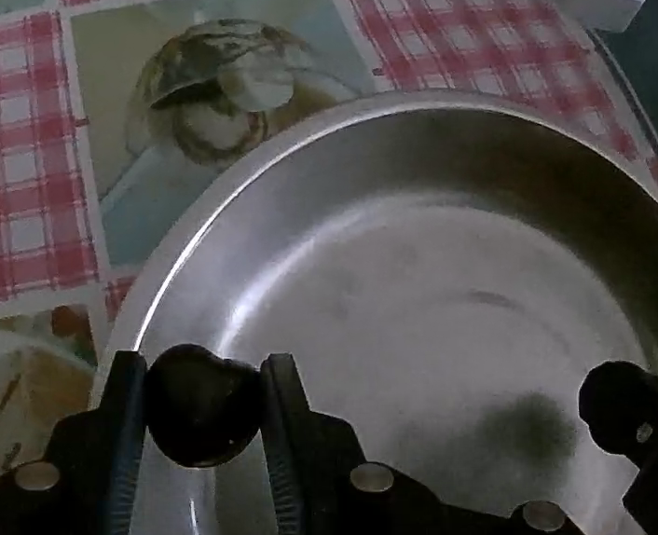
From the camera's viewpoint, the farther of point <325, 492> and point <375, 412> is point <375, 412>.
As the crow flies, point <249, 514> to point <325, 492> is 8.4 centimeters.
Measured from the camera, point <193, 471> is 15.2 centimeters away.
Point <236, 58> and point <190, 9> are 3.3 centimeters apart.
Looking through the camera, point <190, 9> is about 21.5 centimeters away.
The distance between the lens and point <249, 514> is 15.5 centimeters.
